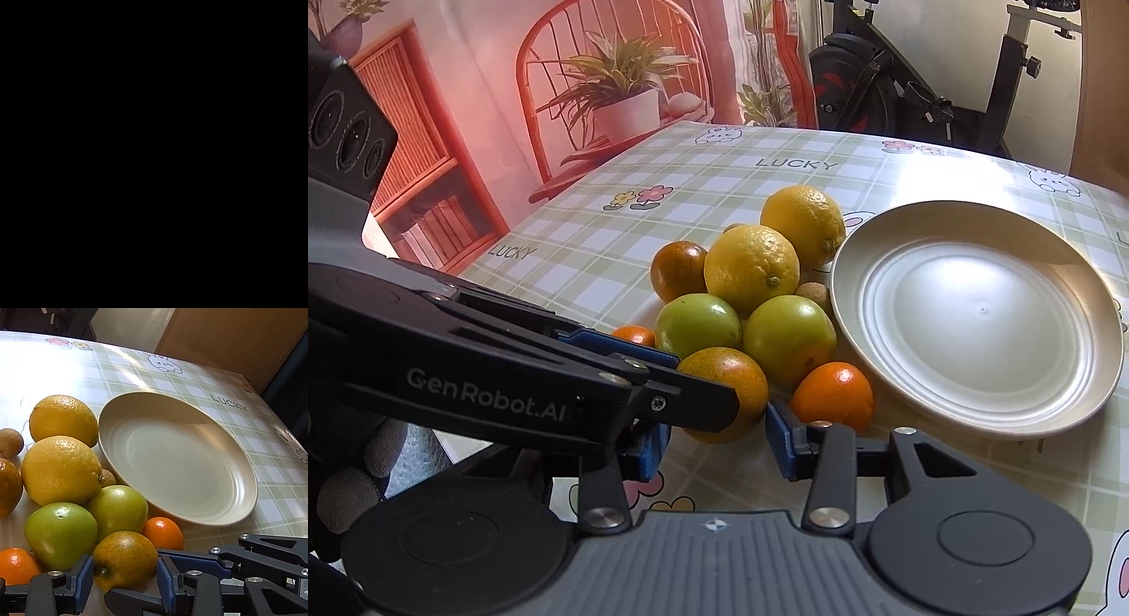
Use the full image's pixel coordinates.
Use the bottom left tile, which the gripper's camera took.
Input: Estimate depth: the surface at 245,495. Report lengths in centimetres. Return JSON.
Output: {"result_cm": 29.9}
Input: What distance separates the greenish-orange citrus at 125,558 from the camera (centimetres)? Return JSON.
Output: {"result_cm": 14.0}
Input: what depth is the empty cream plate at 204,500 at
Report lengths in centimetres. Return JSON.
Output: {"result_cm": 28.9}
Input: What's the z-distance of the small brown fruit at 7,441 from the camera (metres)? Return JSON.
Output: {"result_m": 0.213}
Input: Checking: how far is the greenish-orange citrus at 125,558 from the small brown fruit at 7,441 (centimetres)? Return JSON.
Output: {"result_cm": 14.7}
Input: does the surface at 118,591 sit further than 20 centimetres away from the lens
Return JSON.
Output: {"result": false}
